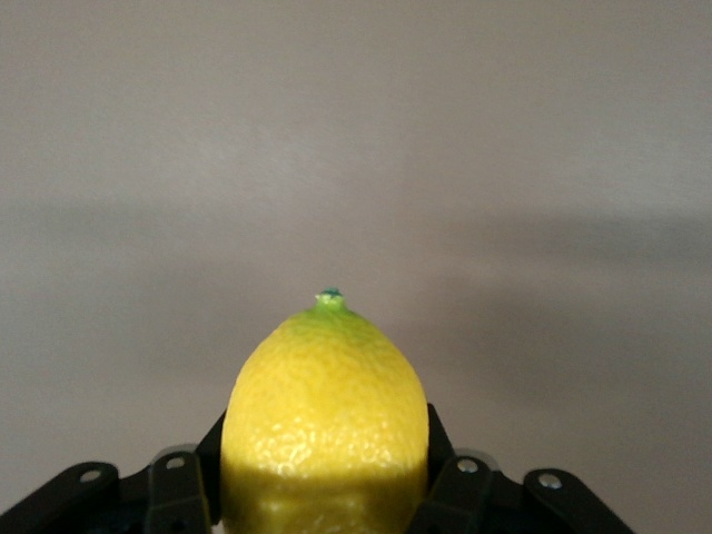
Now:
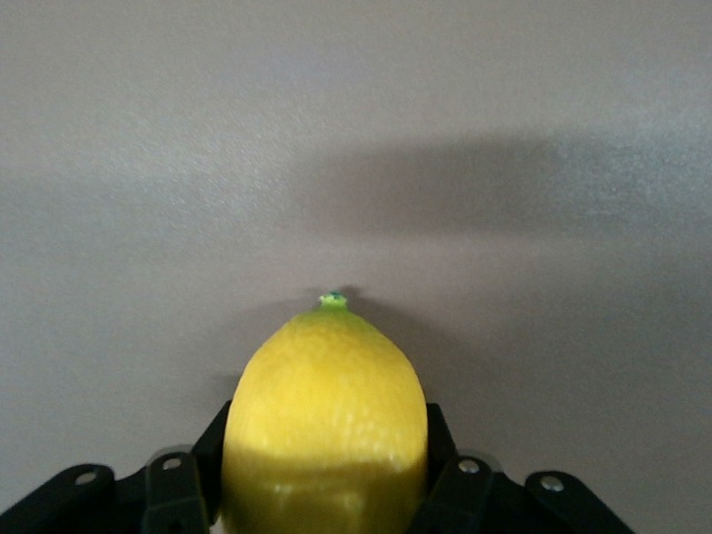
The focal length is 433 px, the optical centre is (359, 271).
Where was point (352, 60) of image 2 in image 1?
[308, 40]
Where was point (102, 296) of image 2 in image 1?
[175, 153]
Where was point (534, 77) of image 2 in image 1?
[395, 53]
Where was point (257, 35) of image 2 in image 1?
[265, 25]
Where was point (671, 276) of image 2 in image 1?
[462, 159]
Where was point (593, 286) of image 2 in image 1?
[423, 162]
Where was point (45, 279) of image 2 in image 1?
[147, 142]
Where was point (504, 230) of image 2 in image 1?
[378, 130]
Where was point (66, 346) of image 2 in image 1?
[153, 179]
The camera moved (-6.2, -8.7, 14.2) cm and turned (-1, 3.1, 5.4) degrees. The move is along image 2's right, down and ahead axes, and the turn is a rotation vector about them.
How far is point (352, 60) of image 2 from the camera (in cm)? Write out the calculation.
Same point in image 1: (308, 40)
Lens distortion: small
With the camera's turn undone = (308, 40) rotated by (1, -3.1, -5.4) degrees = (261, 35)
Disparity in x = 261 − 352 = -91 px
Pixels from centre = 261 − 359 = -98 px
Depth = (focal length × move right − pixels from centre × move ahead) / disparity = (433 × (-6.2) − (-98) × 14.2) / (-91) = (-2684.6 − (-1391.6)) / (-91) = -1293 / (-91) = 14.2 cm
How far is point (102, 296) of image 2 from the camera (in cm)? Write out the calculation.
Same point in image 1: (175, 153)
Lens distortion: small
With the camera's turn undone = (175, 153) rotated by (1, -3.1, -5.4) degrees = (135, 161)
Disparity in y = 161 − 296 = -135 px
Pixels from centre = 161 − 271 = -110 px
Depth = (focal length × move down − pixels from centre × move ahead) / disparity = (433 × (-8.7) − (-110) × 14.2) / (-135) = (-3767.1 − (-1562)) / (-135) = -2205.1 / (-135) = 16.3 cm
